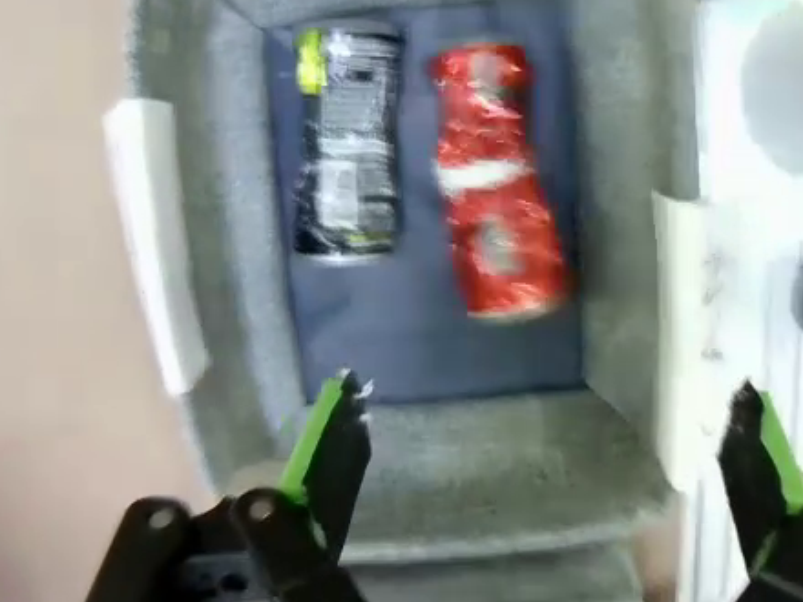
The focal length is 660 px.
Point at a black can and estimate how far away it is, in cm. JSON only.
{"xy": [345, 143], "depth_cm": 29.7}
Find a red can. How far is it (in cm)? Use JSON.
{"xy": [497, 181], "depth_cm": 30.1}
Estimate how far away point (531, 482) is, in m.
0.329
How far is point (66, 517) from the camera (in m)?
0.379
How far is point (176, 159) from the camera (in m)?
0.269
